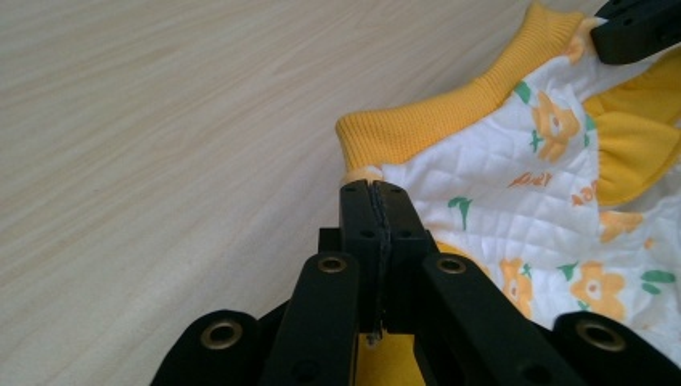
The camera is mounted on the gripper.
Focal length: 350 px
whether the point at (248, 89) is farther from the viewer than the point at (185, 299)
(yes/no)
yes
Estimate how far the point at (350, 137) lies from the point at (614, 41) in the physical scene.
approx. 11.1 cm
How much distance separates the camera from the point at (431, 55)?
approx. 24.2 cm
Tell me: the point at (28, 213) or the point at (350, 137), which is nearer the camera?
the point at (350, 137)
